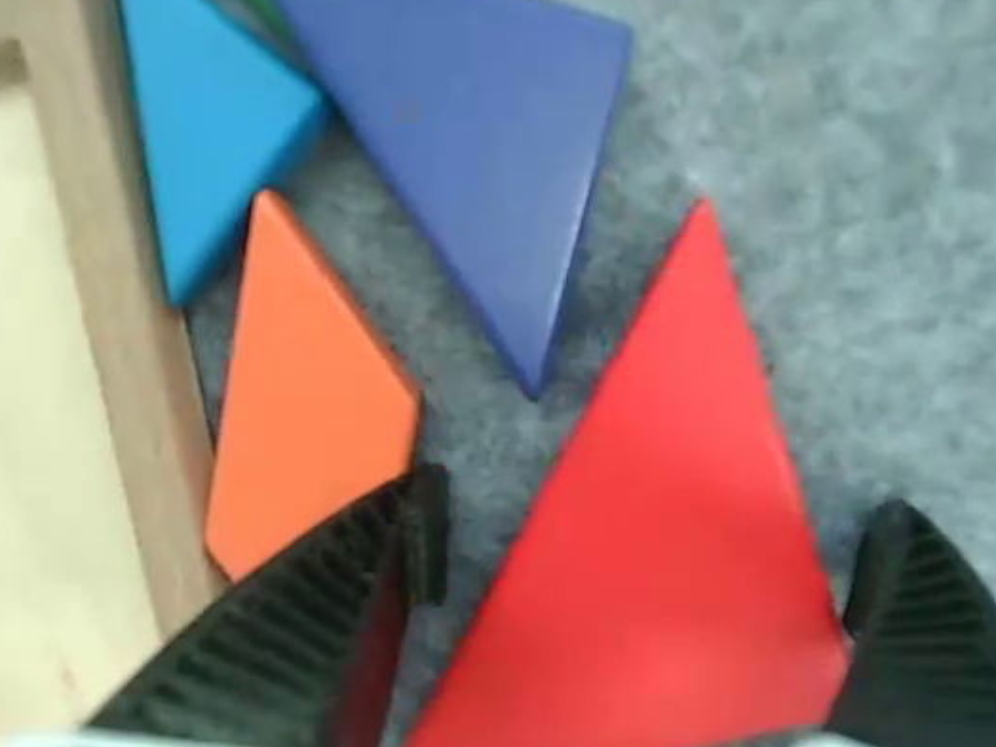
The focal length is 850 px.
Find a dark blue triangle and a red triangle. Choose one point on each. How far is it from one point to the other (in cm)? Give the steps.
Dark blue triangle: at (474, 90), depth ≈ 10.1 cm
Red triangle: at (656, 622), depth ≈ 10.8 cm
Difference in the image plane ≈ 6.9 cm
Depth difference = 10.8 - 10.1 = 0.7 cm
Distance = sqrt(difference in the image plane^2 + depth difference^2) = sqrt(6.9^2 + 0.7^2) = 6.9 cm
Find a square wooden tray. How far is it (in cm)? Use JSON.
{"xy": [40, 447], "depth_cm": 12.4}
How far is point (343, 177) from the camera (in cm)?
11.6
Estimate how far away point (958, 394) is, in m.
0.11
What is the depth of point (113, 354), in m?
0.12
